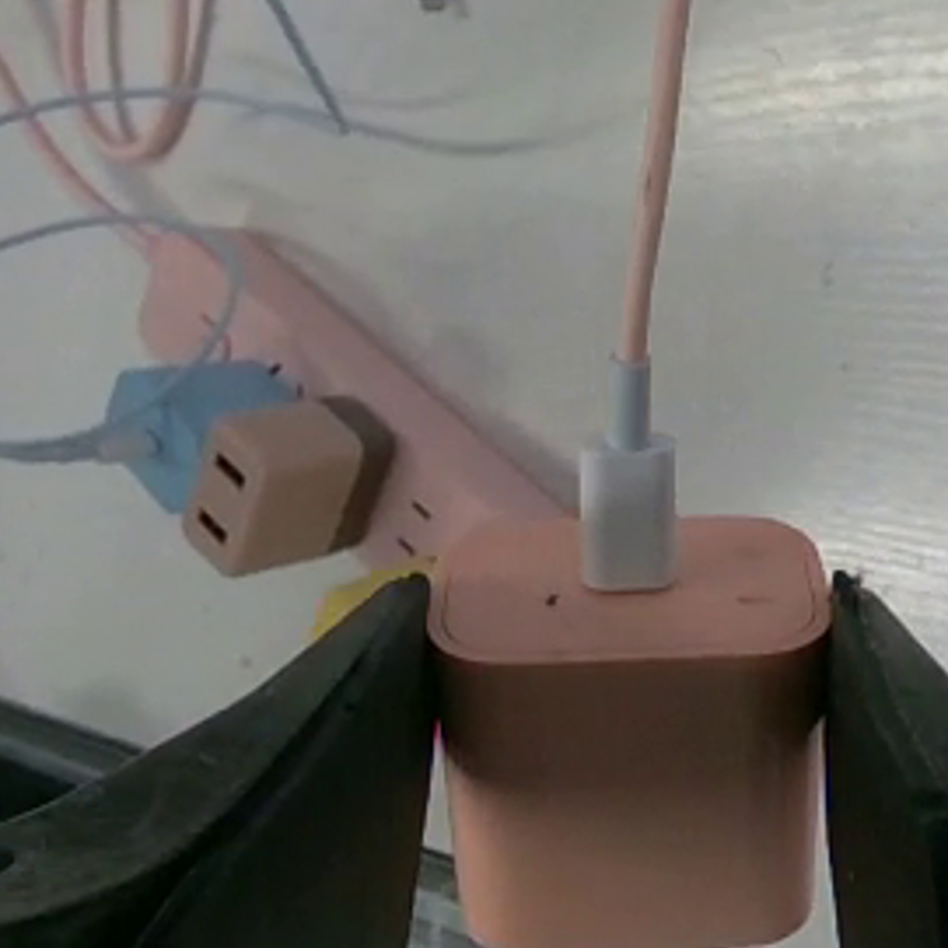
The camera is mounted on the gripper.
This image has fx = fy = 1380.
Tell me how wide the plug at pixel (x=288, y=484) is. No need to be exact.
approx. 2 in

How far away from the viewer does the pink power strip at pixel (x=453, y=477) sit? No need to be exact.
approx. 15 in

